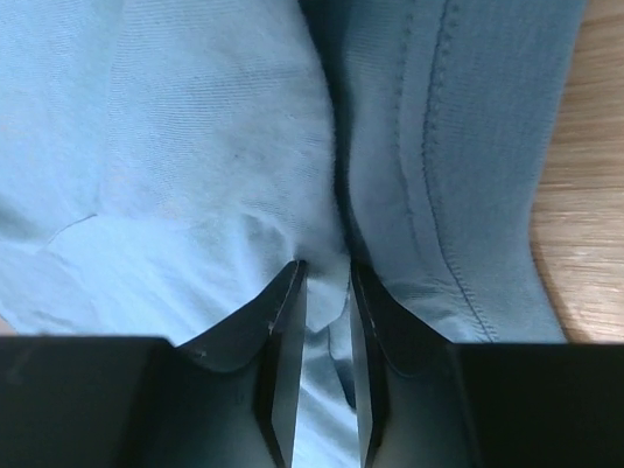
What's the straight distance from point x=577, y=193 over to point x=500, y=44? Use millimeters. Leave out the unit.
38
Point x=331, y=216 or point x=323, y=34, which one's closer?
point x=323, y=34
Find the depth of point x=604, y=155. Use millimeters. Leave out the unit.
86
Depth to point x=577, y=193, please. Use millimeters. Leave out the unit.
94
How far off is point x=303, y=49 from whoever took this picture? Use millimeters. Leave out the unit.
94
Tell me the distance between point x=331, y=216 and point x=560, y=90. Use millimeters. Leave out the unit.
66
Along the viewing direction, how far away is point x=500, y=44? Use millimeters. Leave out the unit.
79
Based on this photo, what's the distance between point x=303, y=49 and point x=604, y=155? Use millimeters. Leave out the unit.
64
